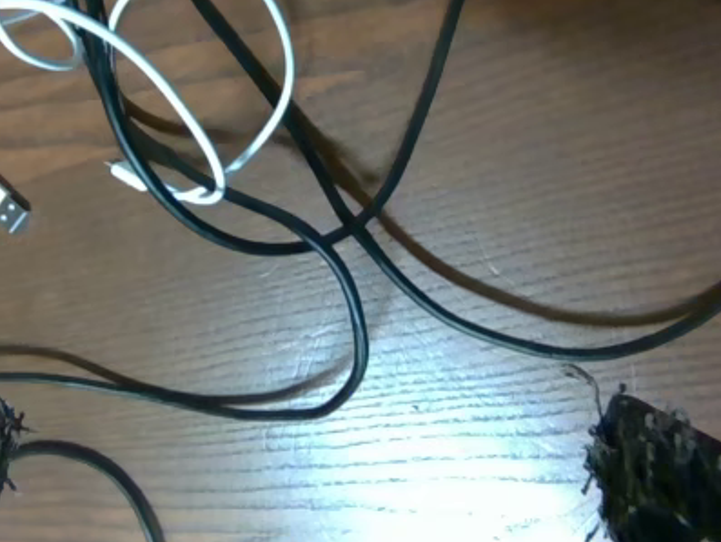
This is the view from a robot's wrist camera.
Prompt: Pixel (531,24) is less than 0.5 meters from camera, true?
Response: yes

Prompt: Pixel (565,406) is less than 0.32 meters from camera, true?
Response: yes

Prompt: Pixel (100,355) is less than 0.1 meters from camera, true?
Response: no

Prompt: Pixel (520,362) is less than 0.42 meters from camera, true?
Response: yes

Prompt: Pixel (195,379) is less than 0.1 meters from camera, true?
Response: no

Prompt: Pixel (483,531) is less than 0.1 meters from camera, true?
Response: no

